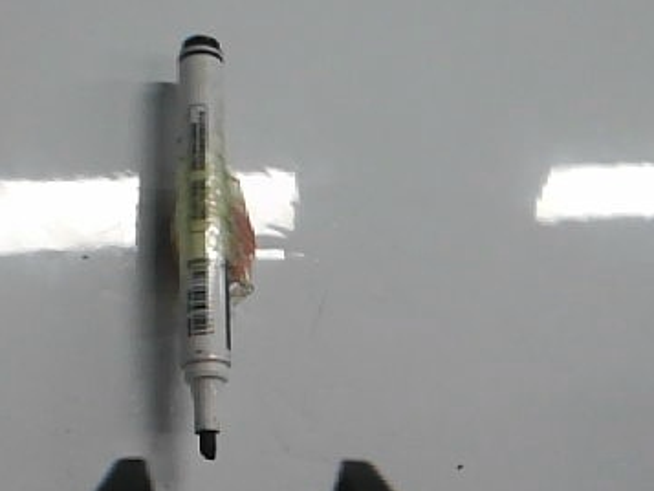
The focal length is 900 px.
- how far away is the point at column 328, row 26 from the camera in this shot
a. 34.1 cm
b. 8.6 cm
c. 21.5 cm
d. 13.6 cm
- a
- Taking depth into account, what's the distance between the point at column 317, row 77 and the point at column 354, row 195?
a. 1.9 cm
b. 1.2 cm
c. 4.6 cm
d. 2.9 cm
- c
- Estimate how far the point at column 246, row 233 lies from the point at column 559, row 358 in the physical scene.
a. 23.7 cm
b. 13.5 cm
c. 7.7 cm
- b
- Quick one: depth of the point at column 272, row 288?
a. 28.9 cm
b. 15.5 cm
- a
